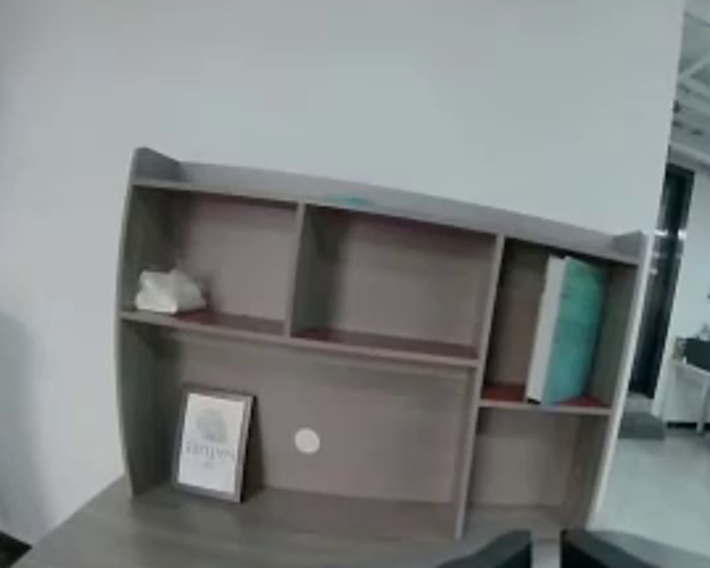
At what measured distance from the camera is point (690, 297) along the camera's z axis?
9.126 feet

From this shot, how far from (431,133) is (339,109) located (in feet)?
0.58

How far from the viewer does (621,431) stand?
8.927 feet

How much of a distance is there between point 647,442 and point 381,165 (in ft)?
11.20

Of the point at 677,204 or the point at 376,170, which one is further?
the point at 677,204

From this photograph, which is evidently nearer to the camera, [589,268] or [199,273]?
[589,268]

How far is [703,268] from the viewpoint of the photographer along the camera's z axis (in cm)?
275.3

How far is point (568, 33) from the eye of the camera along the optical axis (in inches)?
27.06

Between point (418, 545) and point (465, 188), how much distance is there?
0.65 m

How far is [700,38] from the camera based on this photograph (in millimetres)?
1461

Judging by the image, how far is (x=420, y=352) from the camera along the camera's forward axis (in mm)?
630

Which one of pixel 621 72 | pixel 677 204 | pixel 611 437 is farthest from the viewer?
pixel 677 204

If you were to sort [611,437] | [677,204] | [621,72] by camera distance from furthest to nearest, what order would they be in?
[677,204] → [621,72] → [611,437]

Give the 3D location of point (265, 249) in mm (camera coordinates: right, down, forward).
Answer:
(-167, -64, 798)

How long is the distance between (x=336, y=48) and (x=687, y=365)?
11.767ft

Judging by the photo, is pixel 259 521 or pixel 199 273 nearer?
pixel 259 521

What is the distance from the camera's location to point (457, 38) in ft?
2.39

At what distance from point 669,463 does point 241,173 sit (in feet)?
10.71

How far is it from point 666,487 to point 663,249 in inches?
87.11

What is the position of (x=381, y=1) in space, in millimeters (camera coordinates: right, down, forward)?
(7, -562, 757)

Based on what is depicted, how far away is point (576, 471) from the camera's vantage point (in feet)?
2.15

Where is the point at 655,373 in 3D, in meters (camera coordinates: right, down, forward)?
(2.688, 0.805, 2.837)

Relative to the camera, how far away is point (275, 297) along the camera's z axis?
0.80m
